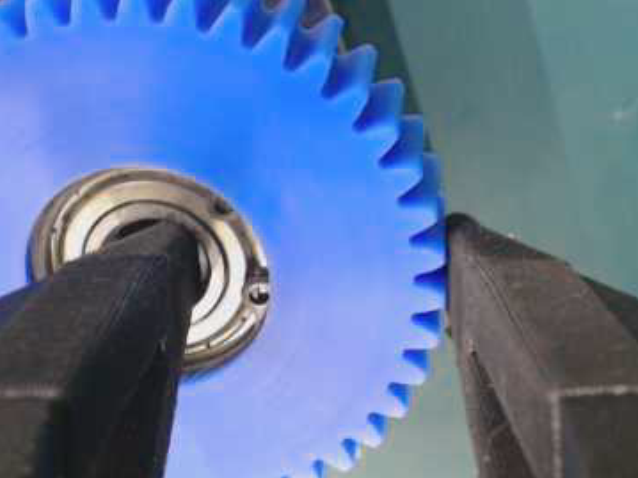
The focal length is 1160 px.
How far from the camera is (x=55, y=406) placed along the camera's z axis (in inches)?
3.70

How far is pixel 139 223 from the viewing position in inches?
6.31

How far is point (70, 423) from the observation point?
3.87 inches

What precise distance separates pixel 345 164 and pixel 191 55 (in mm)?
24

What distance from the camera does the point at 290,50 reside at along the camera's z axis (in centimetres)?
14.8

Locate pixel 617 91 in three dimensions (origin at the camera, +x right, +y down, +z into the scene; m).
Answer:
(0.066, -0.032, 0.253)

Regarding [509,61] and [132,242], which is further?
[509,61]

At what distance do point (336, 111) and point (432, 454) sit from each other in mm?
160

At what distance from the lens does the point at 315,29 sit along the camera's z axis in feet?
0.511

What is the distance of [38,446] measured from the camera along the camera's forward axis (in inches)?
3.52

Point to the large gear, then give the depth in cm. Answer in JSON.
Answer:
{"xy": [320, 198], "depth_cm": 15.2}

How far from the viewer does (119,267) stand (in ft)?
0.417

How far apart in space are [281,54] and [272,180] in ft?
0.056

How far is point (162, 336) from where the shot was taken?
0.434 ft

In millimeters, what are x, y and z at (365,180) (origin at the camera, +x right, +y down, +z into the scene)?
(6, -8, 151)

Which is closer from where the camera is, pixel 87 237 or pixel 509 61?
pixel 87 237

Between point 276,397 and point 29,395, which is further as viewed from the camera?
point 276,397
